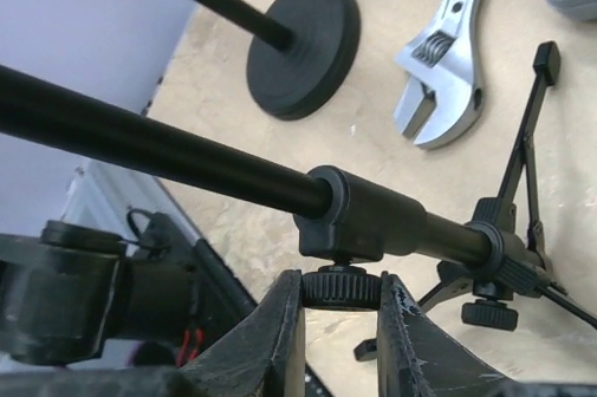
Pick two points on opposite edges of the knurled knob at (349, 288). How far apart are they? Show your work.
Real size ≈ 1.9 cm
Edge pixels: (302, 286), (380, 290)
Size in the image = sqrt((380 - 302)^2 + (290 - 286)^2) = 78 px
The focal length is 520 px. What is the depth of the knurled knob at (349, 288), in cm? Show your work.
Depth = focal length * real size / size in the image = 520 * 1.9 / 78 = 12.7 cm
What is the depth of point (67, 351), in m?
0.31
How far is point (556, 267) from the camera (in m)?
0.24
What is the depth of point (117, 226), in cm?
52.8
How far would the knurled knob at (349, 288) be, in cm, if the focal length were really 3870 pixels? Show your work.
Depth = focal length * real size / size in the image = 3870 * 1.9 / 78 = 94.3 cm
